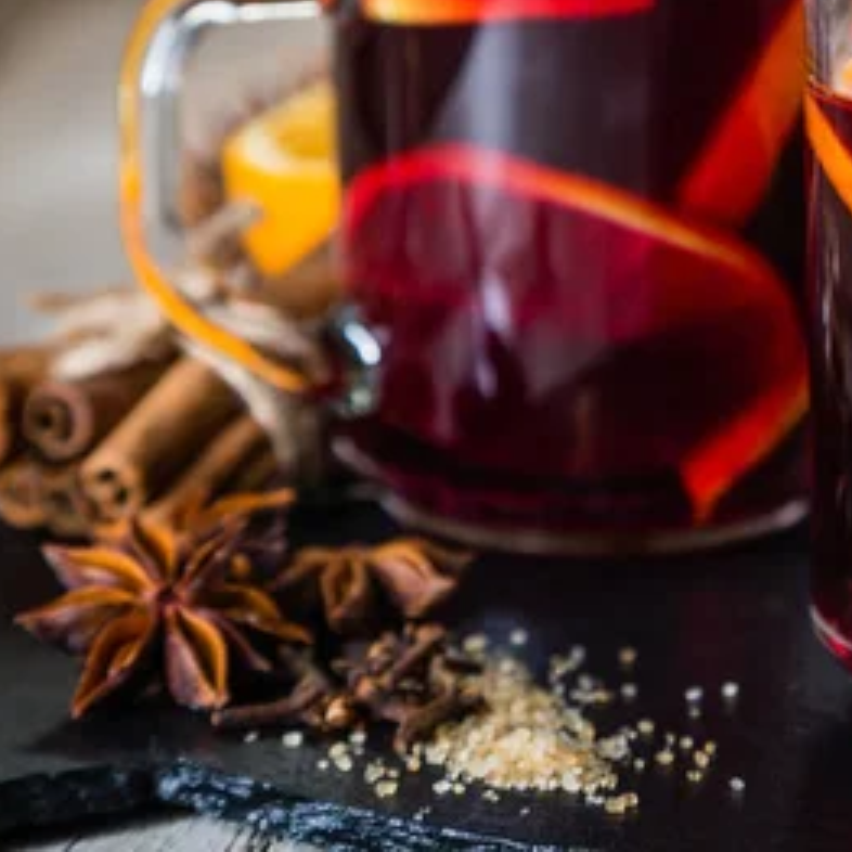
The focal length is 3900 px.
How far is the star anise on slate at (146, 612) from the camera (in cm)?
47.3
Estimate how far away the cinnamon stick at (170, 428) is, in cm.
52.7
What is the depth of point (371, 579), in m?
0.488
